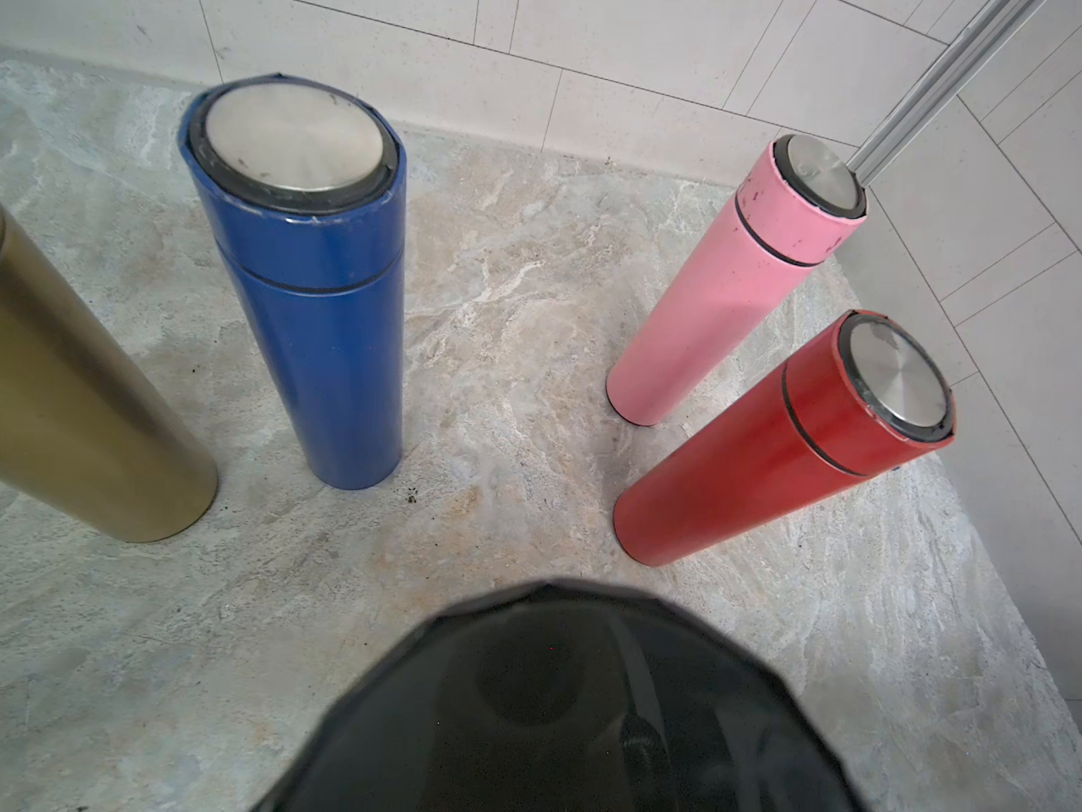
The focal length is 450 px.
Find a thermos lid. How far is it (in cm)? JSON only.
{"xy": [814, 169], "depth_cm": 23.6}
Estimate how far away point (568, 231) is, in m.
0.489
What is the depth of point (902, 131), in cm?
59.0
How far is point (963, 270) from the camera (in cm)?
54.0
